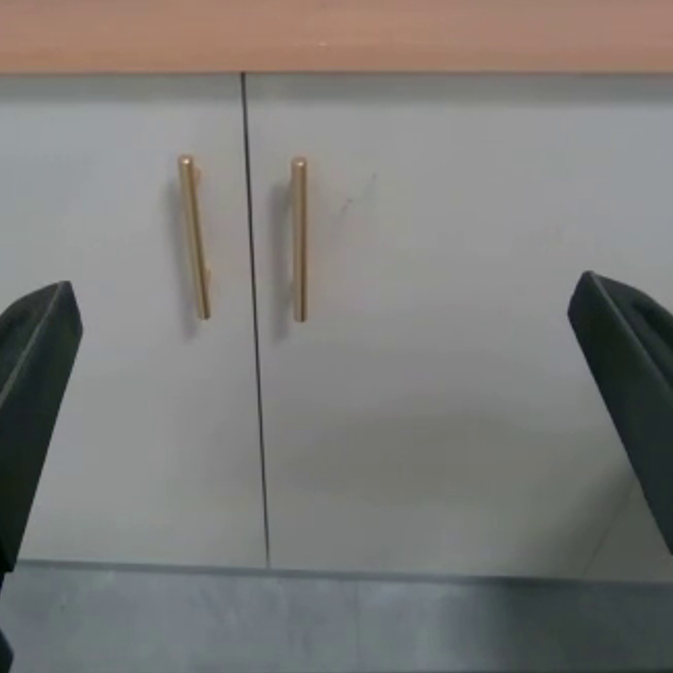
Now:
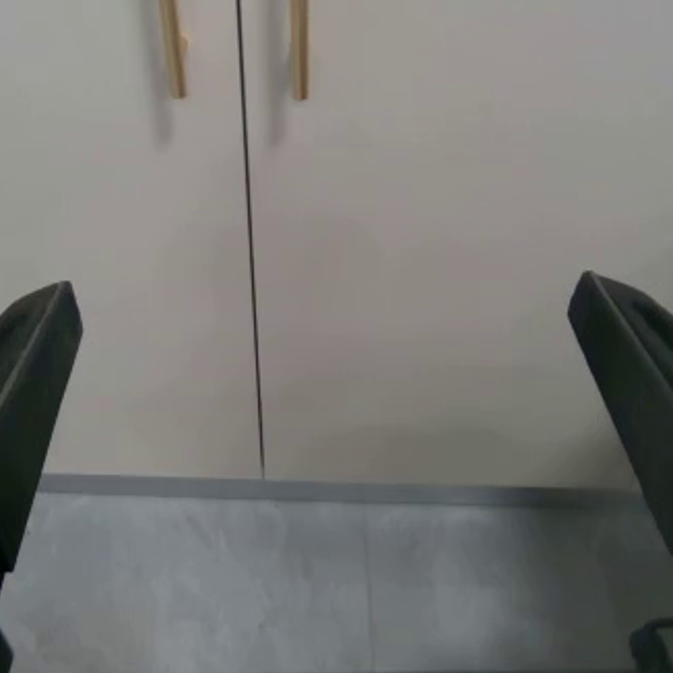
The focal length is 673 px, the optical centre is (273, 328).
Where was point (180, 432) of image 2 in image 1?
[197, 532]
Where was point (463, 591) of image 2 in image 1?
[442, 660]
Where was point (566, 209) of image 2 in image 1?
[517, 382]
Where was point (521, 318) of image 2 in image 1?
[484, 454]
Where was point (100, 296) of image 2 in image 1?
[133, 438]
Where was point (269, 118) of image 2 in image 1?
[275, 323]
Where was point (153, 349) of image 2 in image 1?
[177, 474]
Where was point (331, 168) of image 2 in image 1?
[325, 355]
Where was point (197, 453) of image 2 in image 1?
[211, 547]
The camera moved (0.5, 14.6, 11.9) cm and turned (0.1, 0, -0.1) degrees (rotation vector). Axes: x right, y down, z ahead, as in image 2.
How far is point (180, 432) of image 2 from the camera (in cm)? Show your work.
Match in image 1: (197, 532)
Lens distortion: small
Without the rotation = (197, 532) rotated by (-0.1, 0, 0.1) degrees = (197, 533)
Shift in y = 533 − 432 = 101 px
Pixels from centre = 533 − 328 = 205 px
Depth = (focal length × move down − pixels from centre × move ahead) / shift = (673 × 14.6 − 205 × 11.9) / 101 = (9825.8 − 2439.5) / 101 = 7386.3 / 101 = 73.1 cm
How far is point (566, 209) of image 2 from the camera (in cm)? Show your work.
Match in image 1: (517, 382)
Lens distortion: small
Without the rotation = (517, 382) rotated by (-0.1, 0, 0.1) degrees = (517, 384)
Shift in y = 384 − 209 = 175 px
Pixels from centre = 384 − 328 = 56 px
Depth = (focal length × move down − pixels from centre × move ahead) / shift = (673 × 14.6 − 56 × 11.9) / 175 = (9825.8 − 666.4) / 175 = 9159.4 / 175 = 52.3 cm
